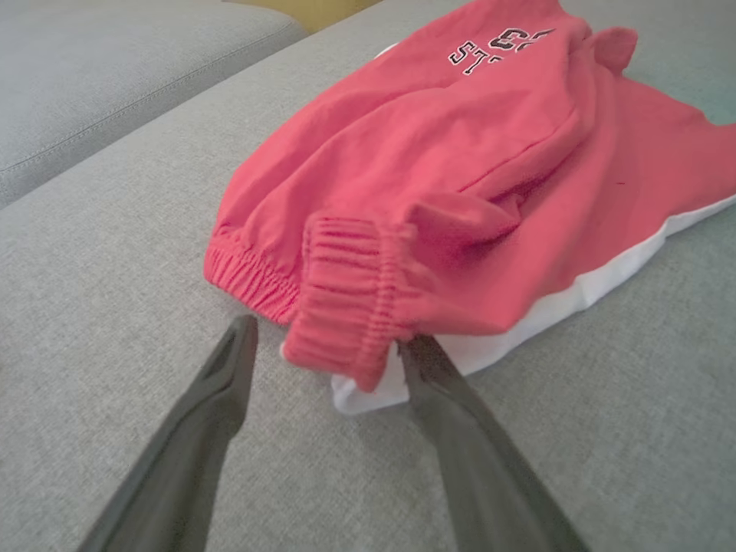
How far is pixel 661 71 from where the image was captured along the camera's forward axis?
0.909ft

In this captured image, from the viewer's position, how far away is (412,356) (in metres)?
0.088

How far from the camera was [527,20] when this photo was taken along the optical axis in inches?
10.25

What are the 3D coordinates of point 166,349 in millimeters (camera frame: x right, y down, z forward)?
(-82, 30, 143)

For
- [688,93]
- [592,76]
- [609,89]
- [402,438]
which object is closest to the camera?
[402,438]

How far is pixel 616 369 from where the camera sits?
14.2 centimetres

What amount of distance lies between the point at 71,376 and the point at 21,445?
3.0cm

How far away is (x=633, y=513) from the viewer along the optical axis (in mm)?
115

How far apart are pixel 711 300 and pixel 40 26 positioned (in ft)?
3.704

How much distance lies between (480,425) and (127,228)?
0.205 m

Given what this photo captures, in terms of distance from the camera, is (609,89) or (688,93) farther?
(688,93)

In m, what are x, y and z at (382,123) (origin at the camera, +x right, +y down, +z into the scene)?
(0.006, -0.064, 0.160)

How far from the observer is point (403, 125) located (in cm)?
15.8

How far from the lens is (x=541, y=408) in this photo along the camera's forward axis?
132 mm

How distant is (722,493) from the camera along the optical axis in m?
0.121

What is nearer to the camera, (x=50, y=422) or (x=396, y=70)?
(x=50, y=422)

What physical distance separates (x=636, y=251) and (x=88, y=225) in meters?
0.277

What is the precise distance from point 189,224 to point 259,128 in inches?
3.79

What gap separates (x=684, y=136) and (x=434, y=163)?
0.537 ft

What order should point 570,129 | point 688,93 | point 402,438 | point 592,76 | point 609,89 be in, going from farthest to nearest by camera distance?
point 688,93 > point 609,89 > point 592,76 > point 570,129 > point 402,438

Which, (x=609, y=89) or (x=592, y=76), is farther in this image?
(x=609, y=89)

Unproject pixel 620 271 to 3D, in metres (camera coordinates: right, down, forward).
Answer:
(0.101, -0.002, 0.161)

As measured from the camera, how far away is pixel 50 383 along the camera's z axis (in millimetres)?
135
